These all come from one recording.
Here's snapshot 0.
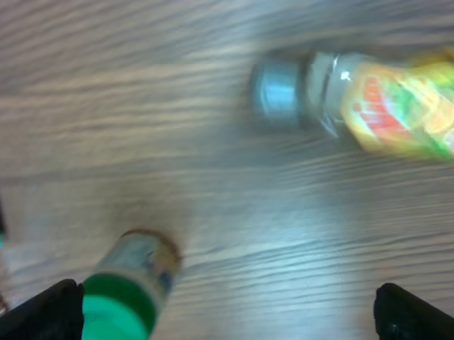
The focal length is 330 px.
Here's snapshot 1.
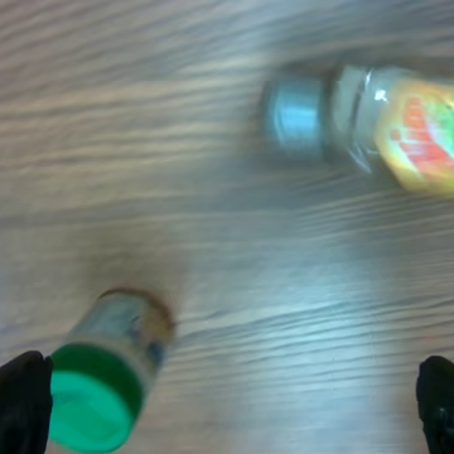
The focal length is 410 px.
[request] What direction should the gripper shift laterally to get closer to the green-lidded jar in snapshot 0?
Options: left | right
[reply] left
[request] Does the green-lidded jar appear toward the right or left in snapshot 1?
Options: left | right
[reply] left
